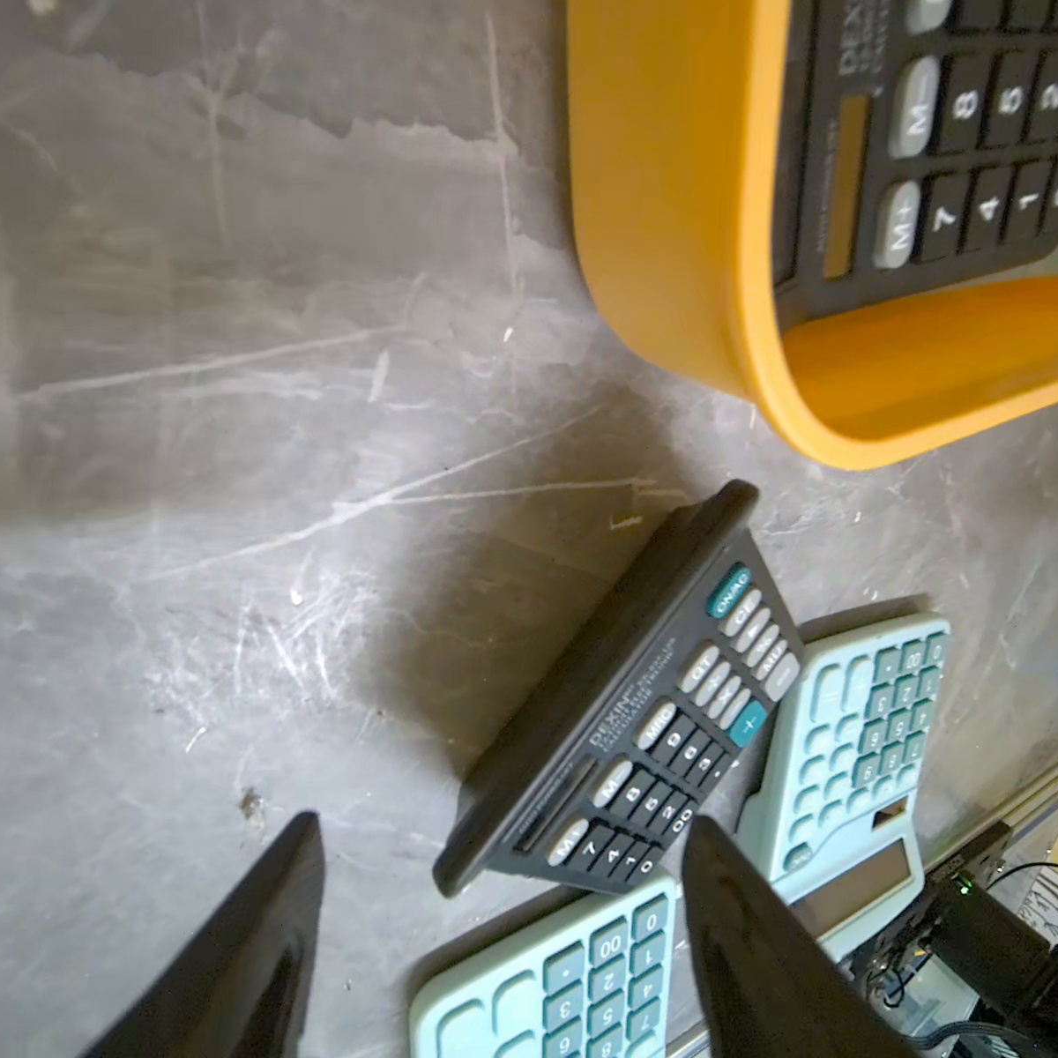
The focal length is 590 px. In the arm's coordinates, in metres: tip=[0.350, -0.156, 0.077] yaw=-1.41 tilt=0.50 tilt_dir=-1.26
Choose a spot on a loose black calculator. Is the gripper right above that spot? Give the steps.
Loose black calculator: at (633, 724)
Spot straight below the gripper: (364, 624)
Error right in the picture ≈ 0.073 m
Error up in the picture ≈ -0.042 m
Picture right, in the arm's axes = (cos(yaw), sin(yaw)) = (cos(-1.41), sin(-1.41)) = (0.160, -0.987)
Picture up, in the arm's axes = (-sin(yaw), cos(yaw)) = (0.987, 0.160)
Move = error right × picture right + error up × picture up = 0.073 × (0.160, -0.987) + (-0.042) × (0.987, 0.160) = (-0.030, -0.079) m
New position = tip + move = (0.350, -0.156) + (-0.030, -0.079) = (0.320, -0.235) m
Length of the move = √((-0.030)² + (-0.079)²) = 0.085 m
Lined up (within 0.02 m)? 0.085 ≥ 0.02, so no
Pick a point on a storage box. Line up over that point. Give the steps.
Storage box: at (668, 230)
Spot straight below the gripper: (364, 624)
Error right in the picture ≈ 0.046 m
Error up in the picture ≈ 0.087 m
Picture right, in the arm's axes = (cos(yaw), sin(yaw)) = (cos(-1.41), sin(-1.41)) = (0.160, -0.987)
Picture up, in the arm's axes = (-sin(yaw), cos(yaw)) = (0.987, 0.160)
Move = error right × picture right + error up × picture up = 0.046 × (0.160, -0.987) + 0.087 × (0.987, 0.160) = (0.093, -0.031) m
New position = tip + move = (0.350, -0.156) + (0.093, -0.031) = (0.443, -0.187) m
Length of the move = √(0.093² + (-0.031)²) = 0.098 m
Lined up to begin with (within 0.02 m)? 0.098 ≥ 0.02, so no
